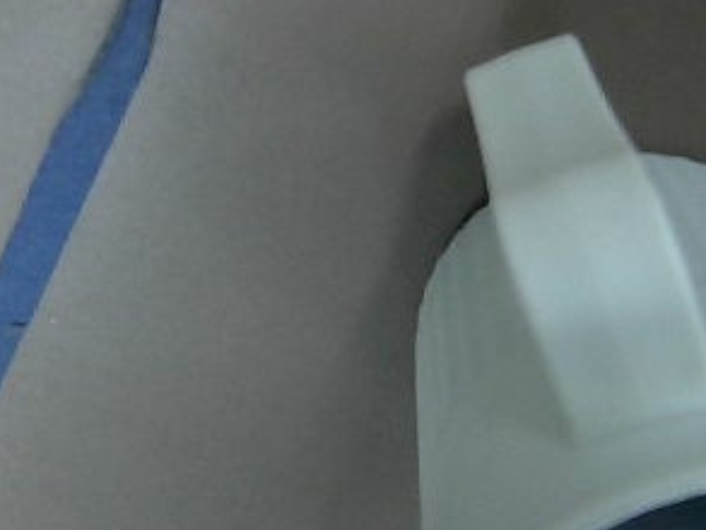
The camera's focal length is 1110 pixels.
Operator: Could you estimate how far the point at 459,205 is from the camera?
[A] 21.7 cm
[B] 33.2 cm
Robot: A
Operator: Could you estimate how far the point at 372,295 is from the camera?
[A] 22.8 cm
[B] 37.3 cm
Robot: A
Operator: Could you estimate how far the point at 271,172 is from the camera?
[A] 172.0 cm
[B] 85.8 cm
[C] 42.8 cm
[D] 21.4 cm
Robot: D
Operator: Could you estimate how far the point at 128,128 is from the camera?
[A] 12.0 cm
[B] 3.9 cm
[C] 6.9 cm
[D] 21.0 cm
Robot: D
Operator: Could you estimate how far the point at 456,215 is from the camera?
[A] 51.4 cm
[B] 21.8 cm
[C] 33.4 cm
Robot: B
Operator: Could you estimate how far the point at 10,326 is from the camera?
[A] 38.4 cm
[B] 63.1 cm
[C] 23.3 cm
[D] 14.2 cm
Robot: C
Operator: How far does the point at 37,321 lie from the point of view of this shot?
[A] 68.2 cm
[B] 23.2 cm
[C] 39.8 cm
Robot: B
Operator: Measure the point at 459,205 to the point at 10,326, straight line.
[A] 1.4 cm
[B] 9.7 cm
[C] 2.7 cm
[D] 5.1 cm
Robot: B
